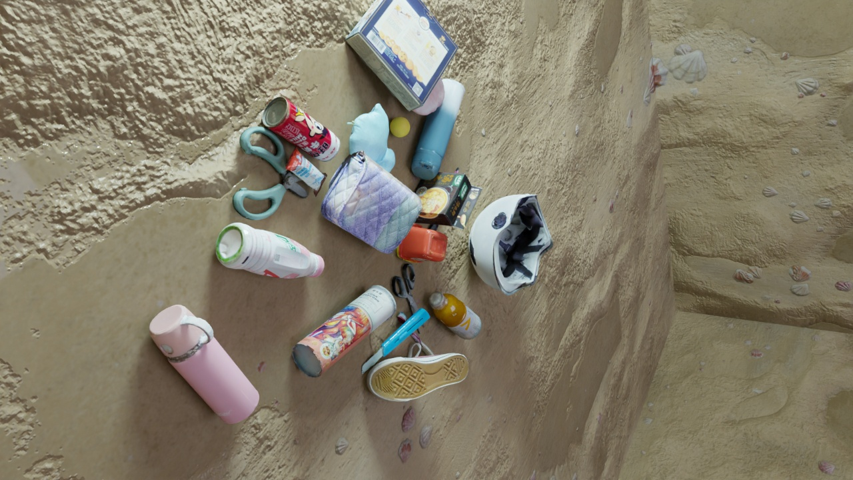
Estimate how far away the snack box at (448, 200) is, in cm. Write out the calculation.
Edges: (415, 190), (481, 190)
Physical size across the line of sight ≈ 13.9 cm
Apparent size = 481 − 415 = 66 px
Focal length ≈ 610 px
Distance = focal length × physical size / apparent size = 610 × 13.9 / 66 = 128.5 cm
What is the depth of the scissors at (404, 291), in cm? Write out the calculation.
Edges: (405, 262), (411, 314)
Physical size across the line of sight ≈ 11.2 cm
Apparent size = √((411 − 405)² + (314 − 262)²) = 52 px
Distance = focal length × physical size / apparent size = 610 × 11.2 / 52 = 131.4 cm
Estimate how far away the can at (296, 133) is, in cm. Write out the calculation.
Edges: (266, 105), (336, 154)
Physical size across the line of sight ≈ 13.9 cm
Apparent size = √((336 − 266)² + (154 − 105)²) = 85 px
Distance = focal length × physical size / apparent size = 610 × 13.9 / 85 = 99.8 cm
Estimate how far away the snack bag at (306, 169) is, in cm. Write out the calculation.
Edges: (289, 157), (321, 186)
Physical size across the line of sight ≈ 7.0 cm
Apparent size = √((321 − 289)² + (186 − 157)²) = 43 px
Distance = focal length × physical size / apparent size = 610 × 7.0 / 43 = 99.3 cm
